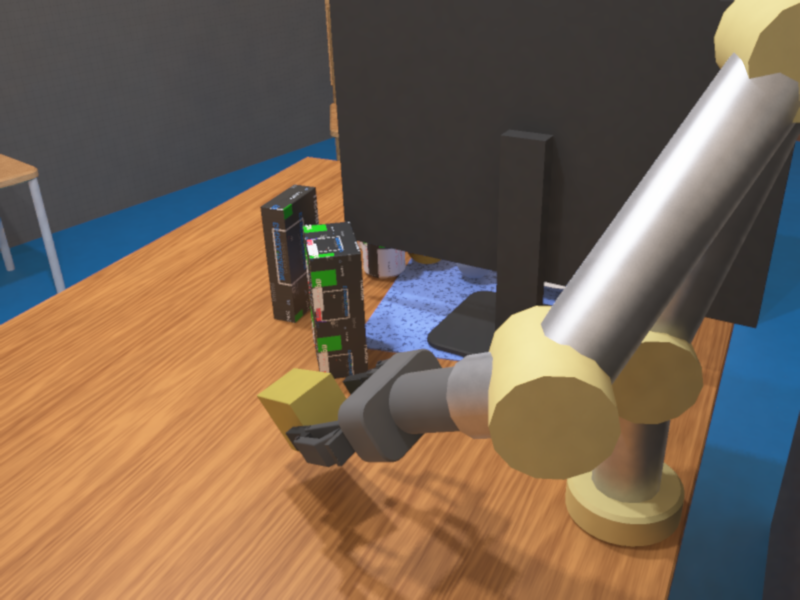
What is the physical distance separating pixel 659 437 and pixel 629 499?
0.07 meters

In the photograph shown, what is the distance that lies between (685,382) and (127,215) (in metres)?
3.11

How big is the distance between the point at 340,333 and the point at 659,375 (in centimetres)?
42.3

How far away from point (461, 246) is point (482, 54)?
9.83 inches

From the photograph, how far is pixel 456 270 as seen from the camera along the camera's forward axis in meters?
1.24

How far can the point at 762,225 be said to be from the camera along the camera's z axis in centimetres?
83.4

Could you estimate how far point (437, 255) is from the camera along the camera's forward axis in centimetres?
107.1

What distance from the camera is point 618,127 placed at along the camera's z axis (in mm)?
869

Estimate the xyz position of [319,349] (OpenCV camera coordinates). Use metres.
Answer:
(-0.098, 0.060, 0.963)

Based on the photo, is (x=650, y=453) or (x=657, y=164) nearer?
(x=657, y=164)

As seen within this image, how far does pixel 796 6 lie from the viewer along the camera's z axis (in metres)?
0.51

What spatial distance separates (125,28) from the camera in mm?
3228

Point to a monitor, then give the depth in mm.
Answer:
(521, 137), 907 mm

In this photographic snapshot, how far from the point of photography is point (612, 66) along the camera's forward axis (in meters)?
0.84

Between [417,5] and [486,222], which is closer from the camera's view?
[417,5]

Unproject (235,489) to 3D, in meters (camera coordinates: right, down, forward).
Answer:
(-0.169, 0.195, 0.813)

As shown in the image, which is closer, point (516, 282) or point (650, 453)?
point (650, 453)

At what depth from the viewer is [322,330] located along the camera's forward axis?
37.47 inches
